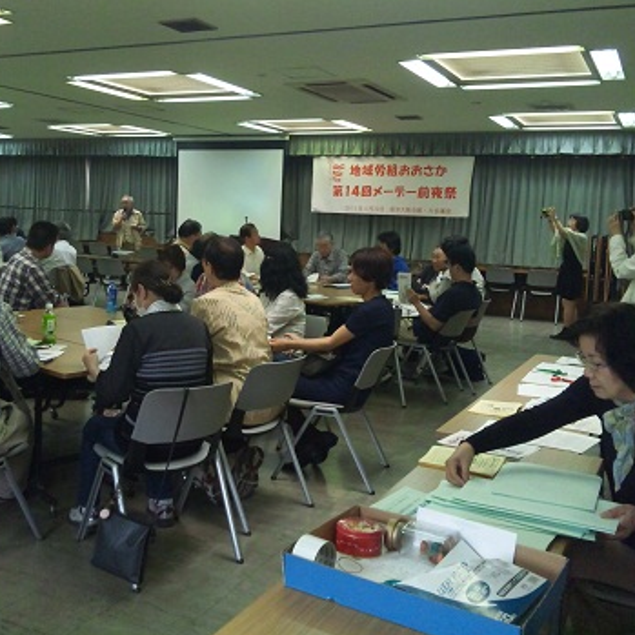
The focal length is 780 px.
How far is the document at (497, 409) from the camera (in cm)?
289.3
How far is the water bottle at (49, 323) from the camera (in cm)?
414.1
